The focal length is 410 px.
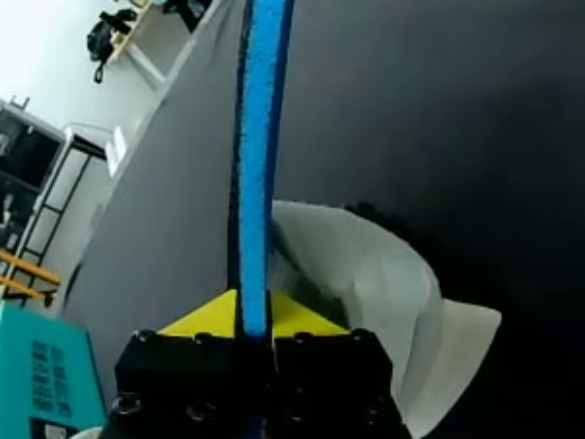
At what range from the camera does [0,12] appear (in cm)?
201.5

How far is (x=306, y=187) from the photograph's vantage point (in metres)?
0.322

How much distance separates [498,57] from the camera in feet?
0.729

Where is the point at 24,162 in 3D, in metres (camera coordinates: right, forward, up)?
(-1.628, 2.108, 0.283)

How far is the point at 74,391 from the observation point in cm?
42.1

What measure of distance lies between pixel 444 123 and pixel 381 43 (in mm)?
115

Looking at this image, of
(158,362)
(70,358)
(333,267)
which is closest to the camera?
(158,362)

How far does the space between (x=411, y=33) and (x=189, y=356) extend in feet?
0.972

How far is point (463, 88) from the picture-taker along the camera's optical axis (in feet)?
0.781

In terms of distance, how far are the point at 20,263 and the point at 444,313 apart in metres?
2.384

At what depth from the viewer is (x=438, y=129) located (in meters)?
0.244

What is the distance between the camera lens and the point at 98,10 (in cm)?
237.3

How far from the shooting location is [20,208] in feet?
7.126

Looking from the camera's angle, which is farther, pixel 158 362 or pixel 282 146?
pixel 282 146

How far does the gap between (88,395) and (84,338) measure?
5.28 inches

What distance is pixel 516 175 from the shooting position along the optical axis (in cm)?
19.4

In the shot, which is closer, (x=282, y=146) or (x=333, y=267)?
(x=333, y=267)

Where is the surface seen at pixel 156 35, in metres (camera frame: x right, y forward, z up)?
(-0.846, 2.268, 1.125)

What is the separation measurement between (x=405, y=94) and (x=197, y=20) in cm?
227.8

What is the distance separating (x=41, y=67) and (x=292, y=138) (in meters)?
2.750

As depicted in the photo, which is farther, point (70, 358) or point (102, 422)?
point (70, 358)

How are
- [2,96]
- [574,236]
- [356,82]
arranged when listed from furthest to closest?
[2,96]
[356,82]
[574,236]

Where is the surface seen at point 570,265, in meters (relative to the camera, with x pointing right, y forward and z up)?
(0.126, 0.157, -0.027)
